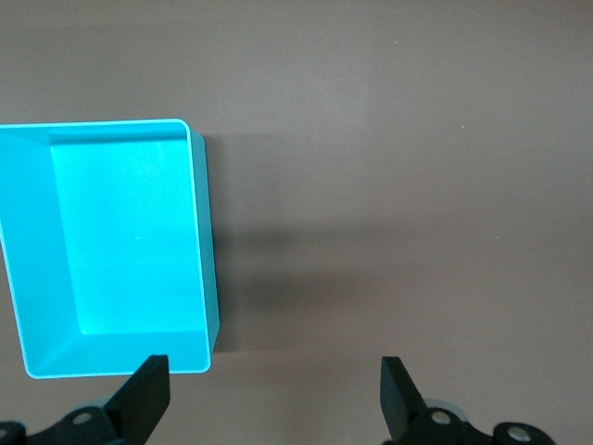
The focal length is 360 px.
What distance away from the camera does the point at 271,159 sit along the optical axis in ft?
1.68

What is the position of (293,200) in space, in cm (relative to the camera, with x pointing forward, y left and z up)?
(52.5, 0.9, 3.8)

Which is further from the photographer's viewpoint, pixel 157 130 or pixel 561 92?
pixel 561 92

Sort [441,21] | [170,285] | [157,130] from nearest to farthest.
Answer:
[157,130] → [441,21] → [170,285]

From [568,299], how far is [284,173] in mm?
487

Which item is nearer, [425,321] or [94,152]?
[94,152]

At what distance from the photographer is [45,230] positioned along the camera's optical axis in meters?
0.49

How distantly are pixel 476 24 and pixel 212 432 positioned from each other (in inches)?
29.16

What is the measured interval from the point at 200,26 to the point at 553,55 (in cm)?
48.3

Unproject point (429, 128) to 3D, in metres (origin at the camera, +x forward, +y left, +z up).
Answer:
(0.507, -0.184, 0.139)

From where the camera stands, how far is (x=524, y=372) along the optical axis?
586mm

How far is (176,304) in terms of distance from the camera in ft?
1.82

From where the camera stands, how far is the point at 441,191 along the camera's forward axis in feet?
1.72

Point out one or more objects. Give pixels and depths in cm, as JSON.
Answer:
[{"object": "bin", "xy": [199, 233], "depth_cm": 44.1}]

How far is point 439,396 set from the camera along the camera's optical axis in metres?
0.59

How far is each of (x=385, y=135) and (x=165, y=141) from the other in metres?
0.31

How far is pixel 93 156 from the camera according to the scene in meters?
0.51

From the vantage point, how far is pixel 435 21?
480mm
